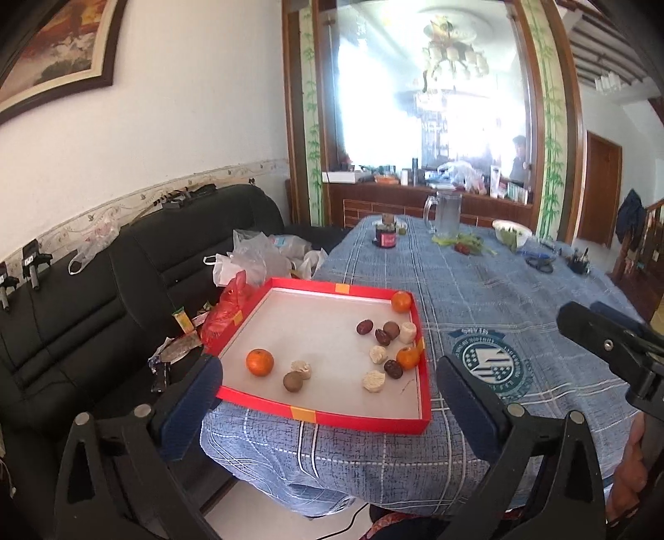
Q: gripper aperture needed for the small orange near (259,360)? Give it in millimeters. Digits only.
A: 33
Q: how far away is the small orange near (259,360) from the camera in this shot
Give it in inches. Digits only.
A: 10.8
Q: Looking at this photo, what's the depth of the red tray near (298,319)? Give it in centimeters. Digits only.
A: 39.7
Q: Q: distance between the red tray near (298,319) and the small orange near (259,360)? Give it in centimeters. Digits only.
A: 13.1
